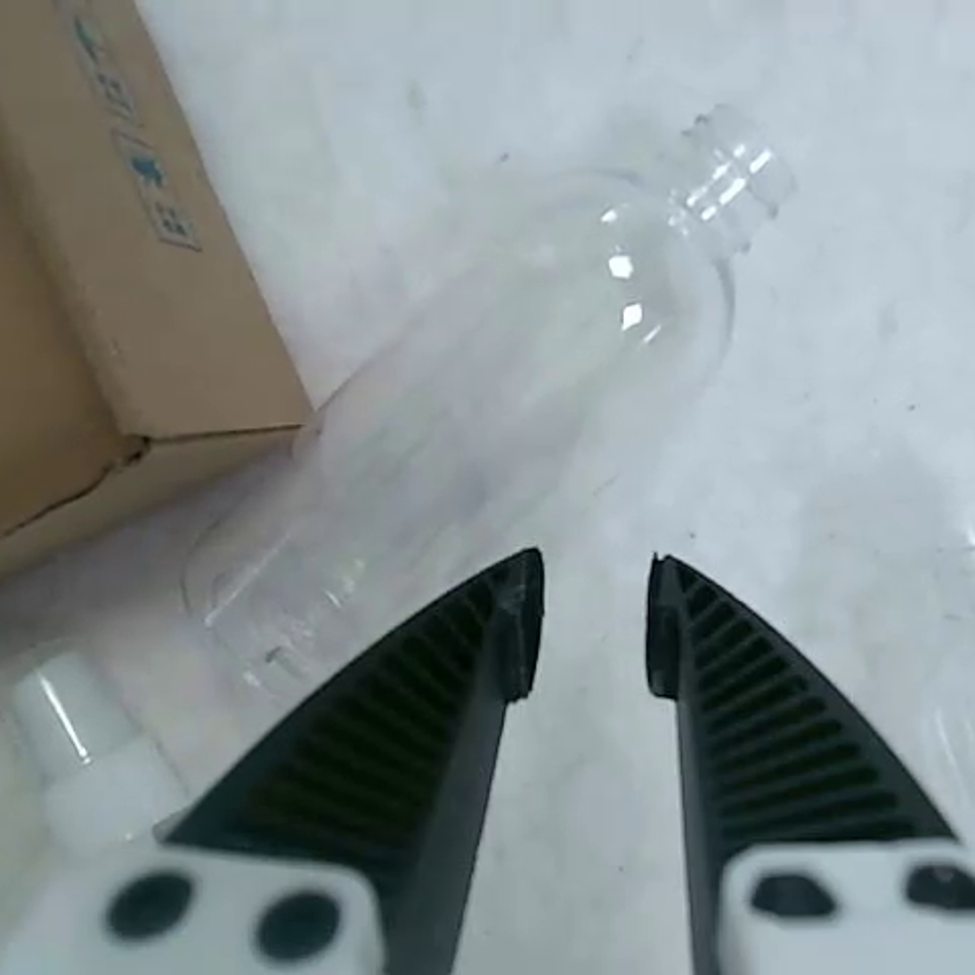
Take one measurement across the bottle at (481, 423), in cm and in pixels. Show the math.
True span ≈ 15.6 cm
Endpoints: (223, 649), (781, 161)
Span in pixels = √((781 − 223)² + (649 − 161)²) = 741 px
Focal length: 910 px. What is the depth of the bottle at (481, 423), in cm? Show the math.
Distance = focal length × true span ÷ span in pixels = 910 × 15.6 ÷ 741 = 19.2 cm
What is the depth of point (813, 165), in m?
0.184
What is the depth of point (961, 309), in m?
0.181
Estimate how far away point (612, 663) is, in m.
0.191
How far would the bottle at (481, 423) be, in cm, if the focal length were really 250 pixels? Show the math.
Distance = focal length × true span ÷ span in pixels = 250 × 15.6 ÷ 741 = 5.3 cm
